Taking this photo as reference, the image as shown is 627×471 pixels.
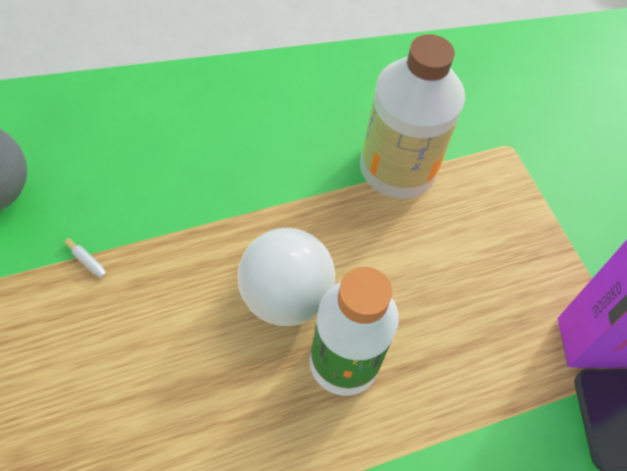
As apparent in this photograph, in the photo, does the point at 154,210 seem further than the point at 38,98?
No

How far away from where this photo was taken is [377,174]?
56.5 cm

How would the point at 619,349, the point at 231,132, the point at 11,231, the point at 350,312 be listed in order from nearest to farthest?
1. the point at 350,312
2. the point at 619,349
3. the point at 11,231
4. the point at 231,132

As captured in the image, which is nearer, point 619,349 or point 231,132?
point 619,349

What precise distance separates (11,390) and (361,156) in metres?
0.308

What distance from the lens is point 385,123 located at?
0.517 m

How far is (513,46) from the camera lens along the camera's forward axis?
26.57 inches

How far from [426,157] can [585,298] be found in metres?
0.148

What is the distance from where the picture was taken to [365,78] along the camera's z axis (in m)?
0.641

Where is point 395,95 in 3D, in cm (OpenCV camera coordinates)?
(5.6, -9.6, 50.1)

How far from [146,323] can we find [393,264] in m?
0.185

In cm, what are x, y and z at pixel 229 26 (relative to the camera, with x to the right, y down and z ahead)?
(-19.3, -48.0, 168.1)

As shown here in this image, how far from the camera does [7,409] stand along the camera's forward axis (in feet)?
1.554

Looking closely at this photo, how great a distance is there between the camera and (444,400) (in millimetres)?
498

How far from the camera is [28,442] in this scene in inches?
18.28

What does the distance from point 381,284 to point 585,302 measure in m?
0.164

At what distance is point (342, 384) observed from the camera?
1.560ft
